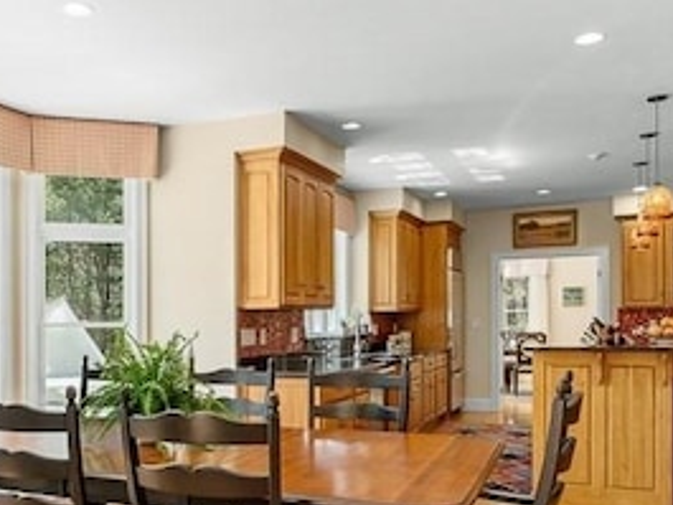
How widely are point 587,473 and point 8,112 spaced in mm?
4369

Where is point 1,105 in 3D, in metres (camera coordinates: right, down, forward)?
(-2.16, -0.95, 4.79)

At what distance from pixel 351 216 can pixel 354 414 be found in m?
4.92

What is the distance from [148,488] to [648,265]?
8.36m

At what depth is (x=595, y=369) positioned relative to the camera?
514cm

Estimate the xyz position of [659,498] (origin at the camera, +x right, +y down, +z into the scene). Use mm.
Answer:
(1929, 1516, 4954)

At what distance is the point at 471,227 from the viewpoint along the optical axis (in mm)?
10430

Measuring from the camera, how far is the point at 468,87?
4.85 meters

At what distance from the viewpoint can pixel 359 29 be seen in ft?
12.5

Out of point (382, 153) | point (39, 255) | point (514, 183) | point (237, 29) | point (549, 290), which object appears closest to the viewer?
point (237, 29)

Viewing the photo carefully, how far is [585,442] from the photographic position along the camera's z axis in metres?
5.15

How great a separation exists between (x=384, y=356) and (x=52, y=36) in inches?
193

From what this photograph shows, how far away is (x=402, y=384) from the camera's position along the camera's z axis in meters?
3.38

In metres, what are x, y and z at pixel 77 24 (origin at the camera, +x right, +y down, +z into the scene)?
(-1.22, -1.07, 3.57)

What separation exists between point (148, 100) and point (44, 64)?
814 mm

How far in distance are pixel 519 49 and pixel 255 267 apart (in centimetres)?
214

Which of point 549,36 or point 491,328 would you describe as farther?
point 491,328

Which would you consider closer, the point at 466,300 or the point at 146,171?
the point at 146,171

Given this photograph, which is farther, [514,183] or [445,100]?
[514,183]

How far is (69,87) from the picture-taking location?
4.50 m

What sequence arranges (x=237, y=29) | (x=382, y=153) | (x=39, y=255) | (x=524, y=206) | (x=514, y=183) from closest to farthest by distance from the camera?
(x=237, y=29) → (x=39, y=255) → (x=382, y=153) → (x=514, y=183) → (x=524, y=206)

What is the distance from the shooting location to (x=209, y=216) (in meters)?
5.27

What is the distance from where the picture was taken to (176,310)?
5282mm
